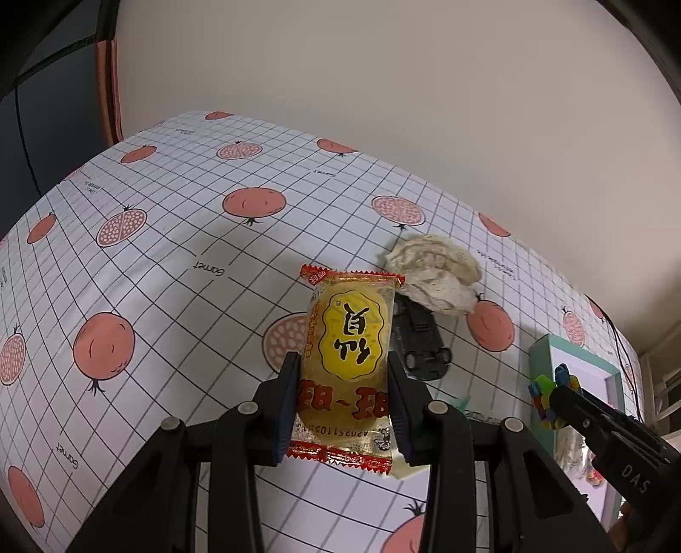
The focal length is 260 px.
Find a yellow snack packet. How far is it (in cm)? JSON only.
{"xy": [341, 425], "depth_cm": 9.6}
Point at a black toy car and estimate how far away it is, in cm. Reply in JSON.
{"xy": [417, 342], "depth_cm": 18.1}
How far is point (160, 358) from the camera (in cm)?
15.5
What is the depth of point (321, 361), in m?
0.106
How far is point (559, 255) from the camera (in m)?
0.347
